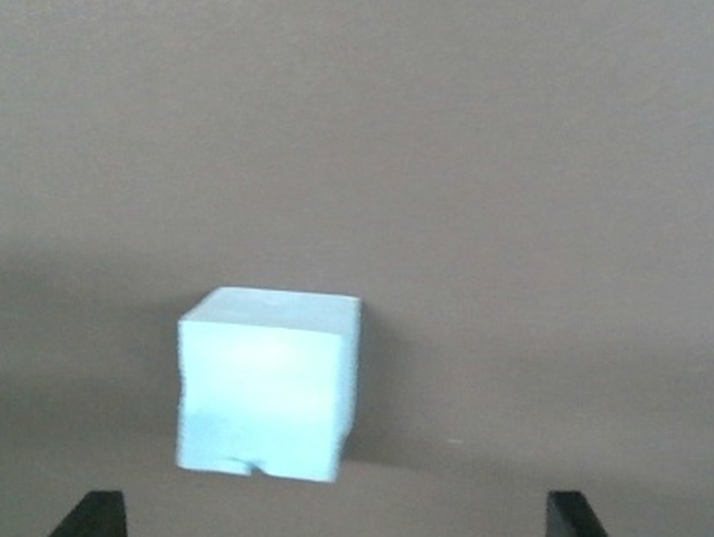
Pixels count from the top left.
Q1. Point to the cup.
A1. I don't see any cup in this image.

